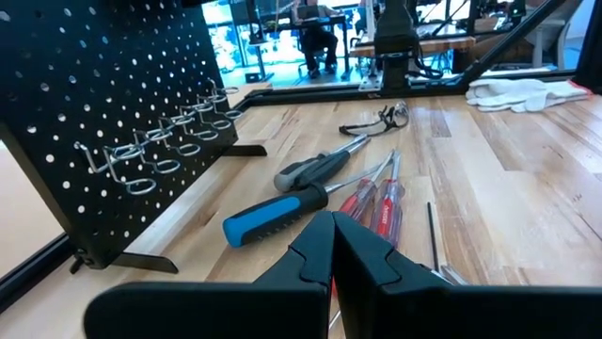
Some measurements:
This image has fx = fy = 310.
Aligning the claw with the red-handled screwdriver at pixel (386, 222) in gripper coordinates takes 7.7 cm right and 10.5 cm down.
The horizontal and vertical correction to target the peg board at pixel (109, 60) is 20.4 cm left and 5.8 cm up.
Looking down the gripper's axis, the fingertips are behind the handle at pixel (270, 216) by 20.0 cm.
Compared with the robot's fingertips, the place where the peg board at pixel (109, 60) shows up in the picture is higher.
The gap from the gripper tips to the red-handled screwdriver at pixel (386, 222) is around 22.9 cm.
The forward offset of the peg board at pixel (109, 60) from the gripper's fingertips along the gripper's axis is 22.3 cm.
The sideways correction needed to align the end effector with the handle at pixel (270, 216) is 4.7 cm left.
